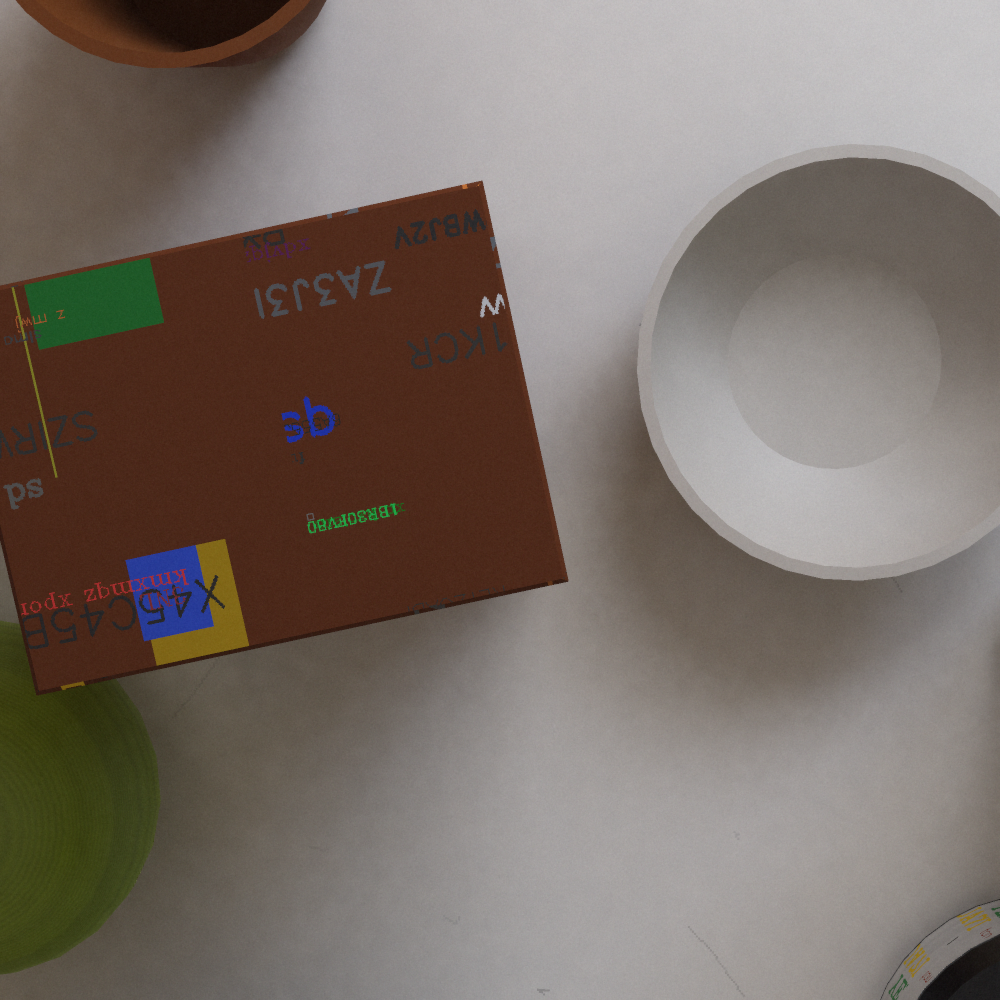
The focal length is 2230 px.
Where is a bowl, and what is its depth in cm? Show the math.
Location: (833, 362)
Edges: (818, 148), (818, 577)
Size in pixels = 577 - 148 = 429 px
Real size ≈ 9.7 cm
Depth = focal length · real size / size in pixels = 2230 · 9.7 / 429 = 50.4 cm
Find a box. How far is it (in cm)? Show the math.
Location: (267, 440)
Edges: (215, 239), (301, 638)
Size in pixels = √((301 - 215)² + (638 - 239)²) = 408 px
Real size ≈ 6.8 cm
Depth = focal length · real size / size in pixels = 2230 · 6.8 / 408 = 37.2 cm
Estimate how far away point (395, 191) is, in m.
0.539
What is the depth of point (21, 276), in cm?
54.1
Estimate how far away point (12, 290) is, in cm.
36.9
